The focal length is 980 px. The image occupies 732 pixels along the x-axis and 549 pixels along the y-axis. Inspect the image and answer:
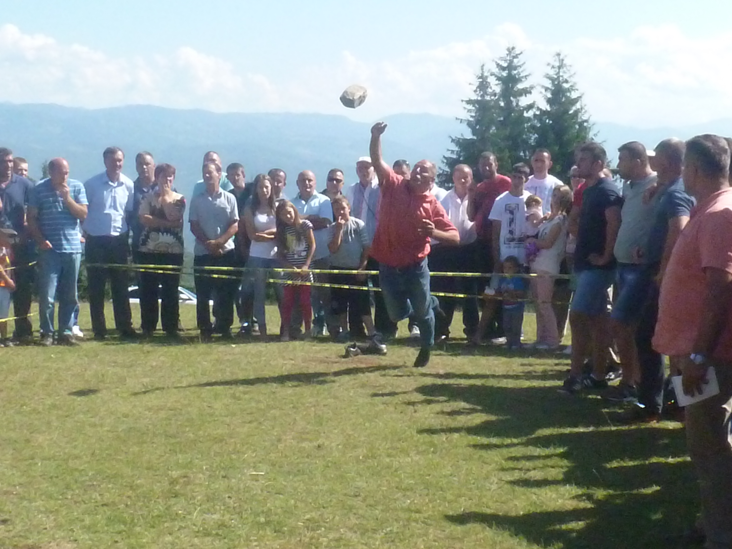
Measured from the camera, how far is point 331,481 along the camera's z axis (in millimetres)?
6066

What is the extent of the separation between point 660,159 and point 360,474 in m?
3.20

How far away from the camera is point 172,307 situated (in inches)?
503

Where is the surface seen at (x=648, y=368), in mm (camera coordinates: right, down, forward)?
(2166, 722, 7543)

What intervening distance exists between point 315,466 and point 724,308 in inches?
118

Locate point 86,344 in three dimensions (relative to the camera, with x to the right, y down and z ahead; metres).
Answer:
(-3.37, 0.85, 11.86)

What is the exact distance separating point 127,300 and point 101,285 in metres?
0.46

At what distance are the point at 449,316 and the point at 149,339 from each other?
12.8 feet

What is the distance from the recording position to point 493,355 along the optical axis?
11414mm

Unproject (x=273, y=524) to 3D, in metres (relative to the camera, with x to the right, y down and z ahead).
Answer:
(-0.49, 1.34, 5.25)

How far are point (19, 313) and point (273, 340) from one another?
3227 millimetres

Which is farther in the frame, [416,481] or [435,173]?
[435,173]

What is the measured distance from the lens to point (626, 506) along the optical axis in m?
5.63

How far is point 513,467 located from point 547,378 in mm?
3541

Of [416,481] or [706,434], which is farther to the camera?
[416,481]

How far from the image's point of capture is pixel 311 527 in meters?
5.21

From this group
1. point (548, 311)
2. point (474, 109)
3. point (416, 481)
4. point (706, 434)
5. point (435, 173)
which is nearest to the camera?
point (706, 434)

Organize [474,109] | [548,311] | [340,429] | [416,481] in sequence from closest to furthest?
1. [416,481]
2. [340,429]
3. [548,311]
4. [474,109]

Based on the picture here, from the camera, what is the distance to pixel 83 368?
1005 cm

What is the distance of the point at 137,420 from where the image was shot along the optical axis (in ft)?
25.4

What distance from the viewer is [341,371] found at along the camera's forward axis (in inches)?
388

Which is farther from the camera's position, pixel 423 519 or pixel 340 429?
pixel 340 429

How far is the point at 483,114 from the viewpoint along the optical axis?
6481 cm
